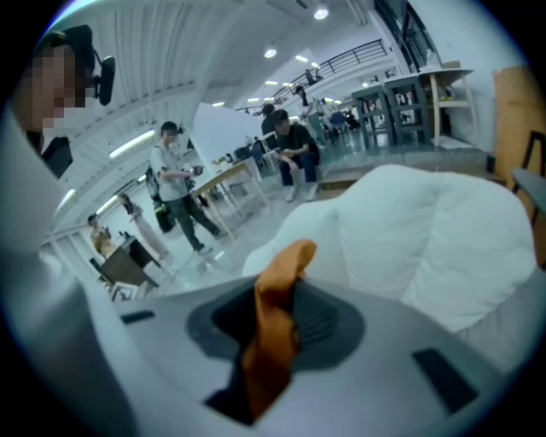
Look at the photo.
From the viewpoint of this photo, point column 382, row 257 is 0.7 feet away.
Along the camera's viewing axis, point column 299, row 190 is 6.2 feet out.
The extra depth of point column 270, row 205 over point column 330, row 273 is 5.3 feet.
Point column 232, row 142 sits 14.1 feet from the camera.
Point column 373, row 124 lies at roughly 4.8 feet from the camera.
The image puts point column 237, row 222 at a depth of 6.3 feet.
